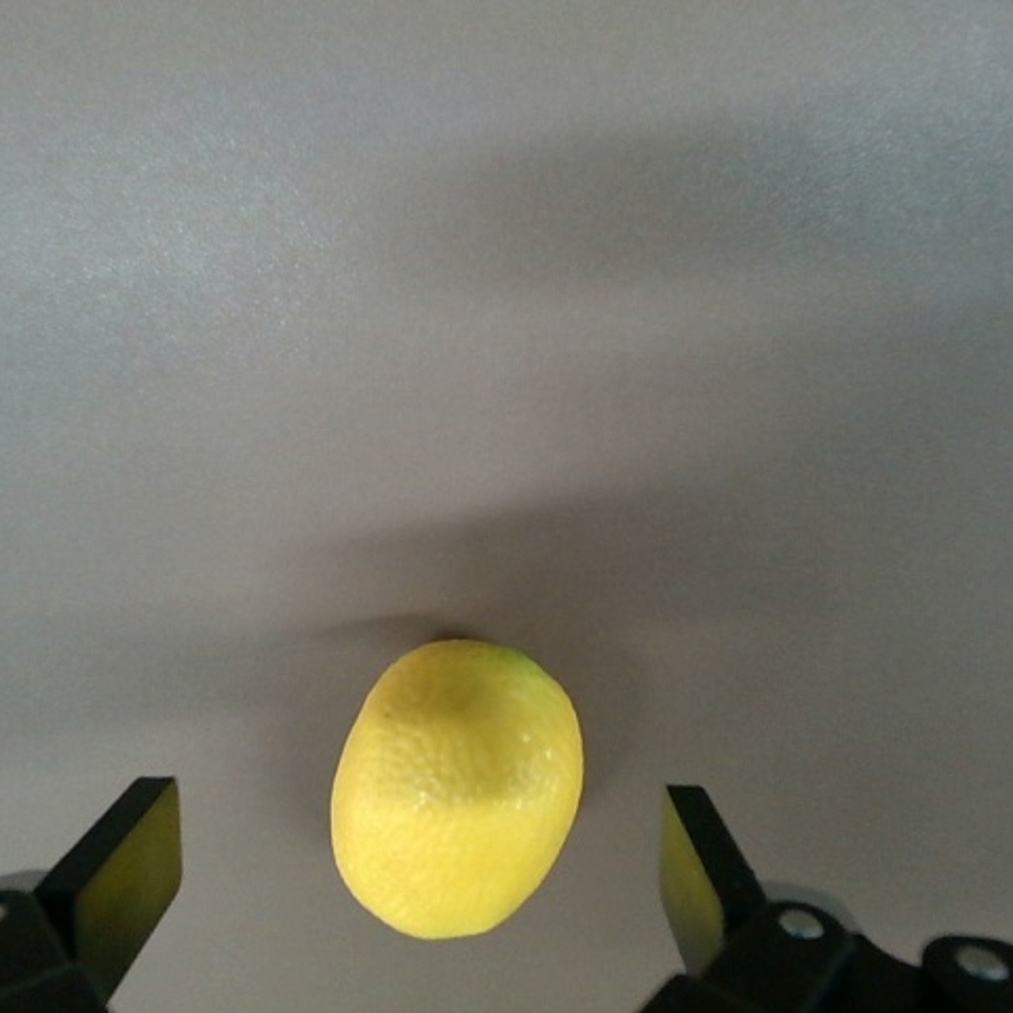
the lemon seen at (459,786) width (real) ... 5.9 cm
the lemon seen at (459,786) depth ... 18.5 cm
